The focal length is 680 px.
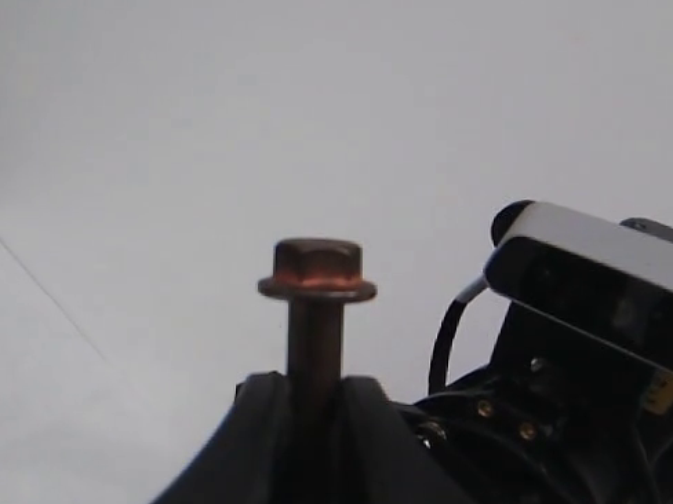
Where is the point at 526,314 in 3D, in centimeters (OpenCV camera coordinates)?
(5.7, 1.9, 20.9)

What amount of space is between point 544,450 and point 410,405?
3.6 centimetres

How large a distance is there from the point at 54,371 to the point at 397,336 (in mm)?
356

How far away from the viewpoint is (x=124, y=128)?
0.74 meters

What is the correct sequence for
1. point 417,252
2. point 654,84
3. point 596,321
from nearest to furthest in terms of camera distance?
1. point 596,321
2. point 654,84
3. point 417,252

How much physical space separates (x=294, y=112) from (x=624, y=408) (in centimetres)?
54.2

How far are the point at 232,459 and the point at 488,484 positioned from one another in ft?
0.35

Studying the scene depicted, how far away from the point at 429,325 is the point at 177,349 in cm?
28.2

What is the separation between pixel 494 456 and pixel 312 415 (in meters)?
0.08

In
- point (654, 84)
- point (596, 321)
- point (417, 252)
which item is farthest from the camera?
point (417, 252)

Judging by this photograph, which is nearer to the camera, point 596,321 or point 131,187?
point 596,321

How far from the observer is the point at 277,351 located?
733mm

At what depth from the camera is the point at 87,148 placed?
2.475 feet

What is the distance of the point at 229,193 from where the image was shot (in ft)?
2.38

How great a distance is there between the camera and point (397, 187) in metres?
0.68

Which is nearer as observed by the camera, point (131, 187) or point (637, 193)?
point (637, 193)

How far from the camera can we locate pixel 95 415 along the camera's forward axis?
69.4 centimetres

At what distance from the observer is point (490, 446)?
0.18 meters

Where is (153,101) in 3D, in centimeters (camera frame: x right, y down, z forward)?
(-19.8, -16.4, 73.1)

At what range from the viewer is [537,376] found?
0.695ft

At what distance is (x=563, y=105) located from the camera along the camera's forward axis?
2.079ft

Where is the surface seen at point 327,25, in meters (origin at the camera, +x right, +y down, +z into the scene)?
(-0.009, -0.226, 0.676)

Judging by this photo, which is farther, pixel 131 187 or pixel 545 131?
pixel 131 187
